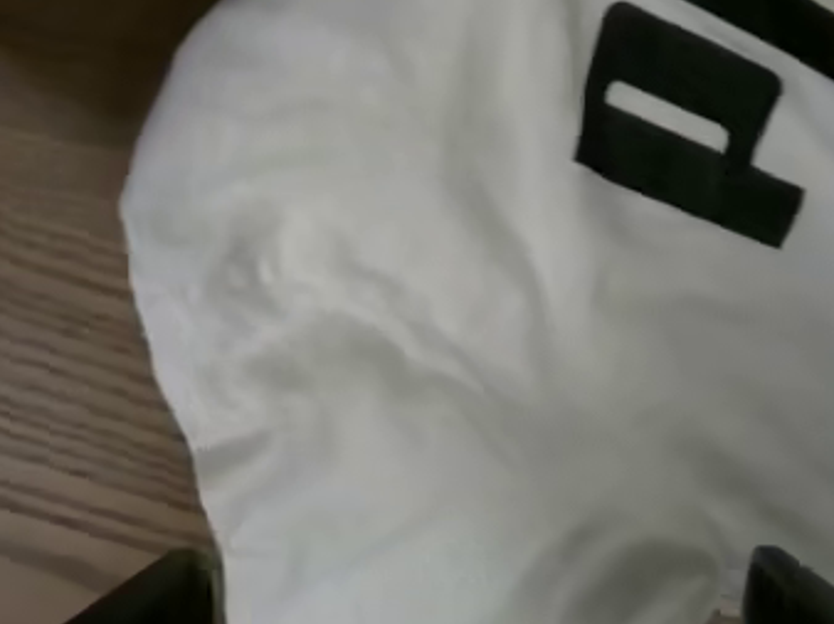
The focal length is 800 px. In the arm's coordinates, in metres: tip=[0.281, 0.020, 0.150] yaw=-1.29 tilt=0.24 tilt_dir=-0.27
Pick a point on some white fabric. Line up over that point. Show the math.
White fabric: pixel (529, 393)
Spot straight below the gripper: (416, 284)
Error right in the image ~ 0.036 m
Error up in the image ~ -0.038 m
Image right, in the arm's axes = (cos(yaw), sin(yaw)) = (cos(-1.29), sin(-1.29)) = (0.277, -0.961)
Image up, in the arm's axes = (-sin(yaw), cos(yaw)) = (0.961, 0.277)
Move = error right * image right + error up * image up = 0.036 * (0.277, -0.961) + (-0.038) * (0.961, 0.277) = (-0.027, -0.045) m
New position = tip + move = (0.281, 0.020) + (-0.027, -0.045) = (0.254, -0.025) m
Length of the move = sqrt((-0.027)**2 + (-0.045)**2) = 0.052 m
Lined up already (within 0.02 m)? 0.052 >= 0.02, so no
